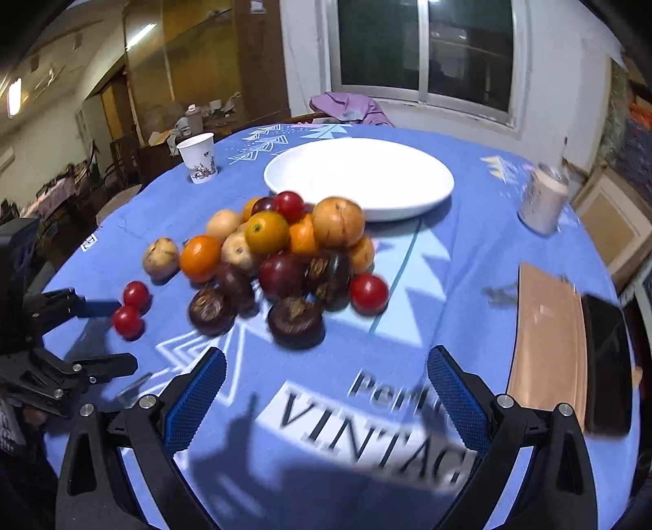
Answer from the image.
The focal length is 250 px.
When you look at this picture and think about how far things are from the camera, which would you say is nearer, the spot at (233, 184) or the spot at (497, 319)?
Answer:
The spot at (497, 319).
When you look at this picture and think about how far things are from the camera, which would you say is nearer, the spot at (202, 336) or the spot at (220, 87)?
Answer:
The spot at (202, 336).
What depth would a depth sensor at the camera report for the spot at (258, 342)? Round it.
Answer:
Around 18 cm.
